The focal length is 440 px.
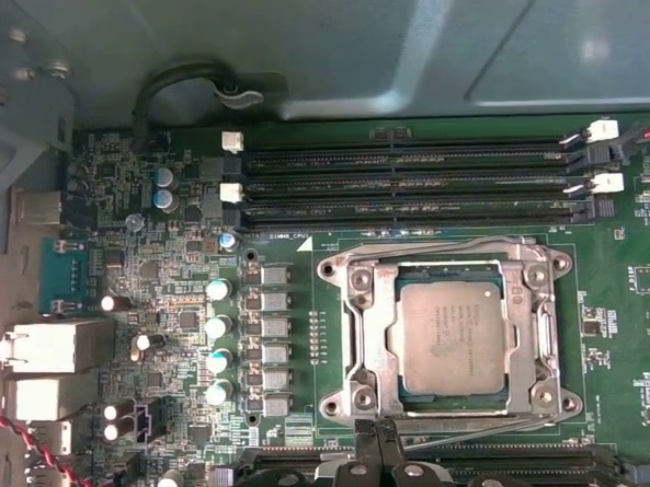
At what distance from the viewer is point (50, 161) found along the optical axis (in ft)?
0.582

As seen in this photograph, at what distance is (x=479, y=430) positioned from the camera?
0.170m

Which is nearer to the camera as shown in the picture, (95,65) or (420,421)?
(95,65)

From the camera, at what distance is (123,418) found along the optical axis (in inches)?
6.51

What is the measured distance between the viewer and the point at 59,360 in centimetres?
15.1

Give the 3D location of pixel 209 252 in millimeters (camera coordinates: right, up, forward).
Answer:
(-48, -4, 181)

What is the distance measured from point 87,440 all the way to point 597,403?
8.07 inches

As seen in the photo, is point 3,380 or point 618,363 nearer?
point 3,380

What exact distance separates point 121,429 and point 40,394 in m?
0.032

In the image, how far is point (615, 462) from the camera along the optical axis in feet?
0.521

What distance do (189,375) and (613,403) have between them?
0.170 metres

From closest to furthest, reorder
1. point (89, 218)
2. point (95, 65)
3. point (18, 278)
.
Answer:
1. point (95, 65)
2. point (18, 278)
3. point (89, 218)

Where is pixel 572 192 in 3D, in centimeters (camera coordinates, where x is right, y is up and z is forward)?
(9.9, 2.1, 17.5)

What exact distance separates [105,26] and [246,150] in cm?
6.6

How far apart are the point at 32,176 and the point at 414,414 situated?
0.175 m

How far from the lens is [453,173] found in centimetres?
18.0

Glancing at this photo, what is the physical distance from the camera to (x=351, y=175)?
18.1 centimetres

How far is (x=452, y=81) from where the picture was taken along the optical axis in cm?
15.8

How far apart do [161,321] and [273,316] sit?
0.156 feet

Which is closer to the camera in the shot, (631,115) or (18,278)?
(18,278)

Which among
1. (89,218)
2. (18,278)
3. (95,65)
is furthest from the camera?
(89,218)

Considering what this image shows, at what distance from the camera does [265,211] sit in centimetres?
18.1

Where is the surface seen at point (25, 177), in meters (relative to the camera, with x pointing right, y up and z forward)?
(-0.114, 0.025, 0.163)
